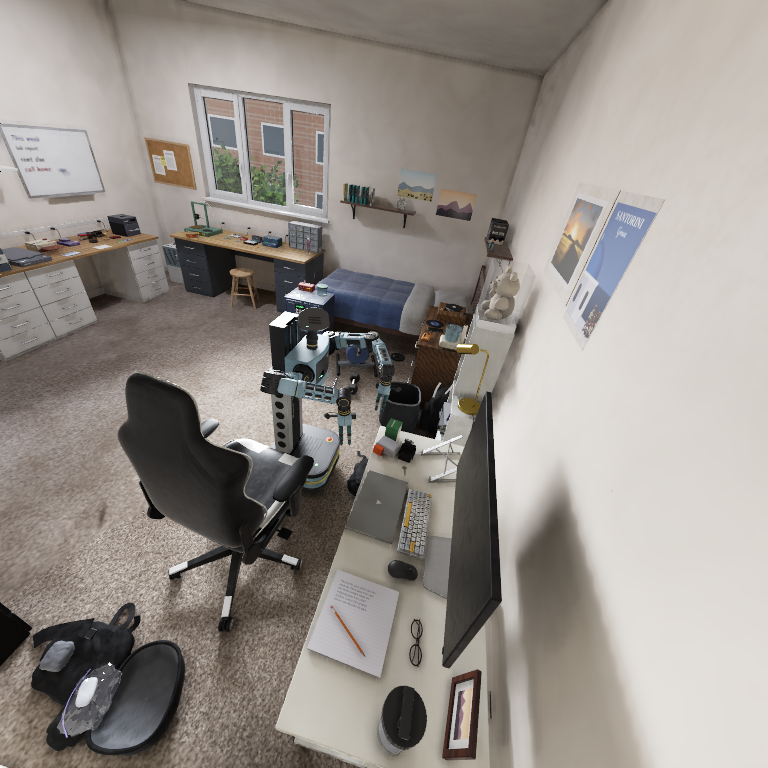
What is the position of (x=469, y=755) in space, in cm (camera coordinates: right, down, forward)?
(19.9, 86.6, 77.3)

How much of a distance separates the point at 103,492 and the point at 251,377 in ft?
4.787

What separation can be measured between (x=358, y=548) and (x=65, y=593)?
1.590 m

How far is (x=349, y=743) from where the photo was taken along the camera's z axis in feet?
2.805

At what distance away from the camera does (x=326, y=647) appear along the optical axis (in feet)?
3.283

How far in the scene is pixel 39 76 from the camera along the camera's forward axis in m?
3.193

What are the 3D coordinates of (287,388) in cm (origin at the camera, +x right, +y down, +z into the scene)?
(-39.9, 1.9, 137.1)

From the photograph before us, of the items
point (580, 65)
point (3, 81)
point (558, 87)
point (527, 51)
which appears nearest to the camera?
point (580, 65)

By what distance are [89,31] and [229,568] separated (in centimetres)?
550.2

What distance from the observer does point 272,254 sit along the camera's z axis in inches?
159.38

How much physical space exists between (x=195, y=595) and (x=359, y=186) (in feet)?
13.571

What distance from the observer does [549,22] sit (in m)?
2.061

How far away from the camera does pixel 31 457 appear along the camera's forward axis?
7.339 ft

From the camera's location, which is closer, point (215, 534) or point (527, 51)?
point (215, 534)

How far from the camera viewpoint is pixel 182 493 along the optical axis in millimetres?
1211

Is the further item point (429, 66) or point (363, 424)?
point (429, 66)

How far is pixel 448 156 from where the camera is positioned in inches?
144.75

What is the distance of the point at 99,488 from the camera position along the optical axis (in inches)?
83.49

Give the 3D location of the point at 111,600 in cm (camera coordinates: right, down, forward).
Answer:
(-135.7, 107.8, 165.1)

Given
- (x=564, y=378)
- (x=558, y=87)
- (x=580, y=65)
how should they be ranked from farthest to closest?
(x=558, y=87), (x=580, y=65), (x=564, y=378)

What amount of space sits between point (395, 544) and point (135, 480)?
1.916 metres

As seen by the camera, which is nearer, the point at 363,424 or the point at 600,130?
the point at 600,130

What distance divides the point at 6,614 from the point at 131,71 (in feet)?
17.857
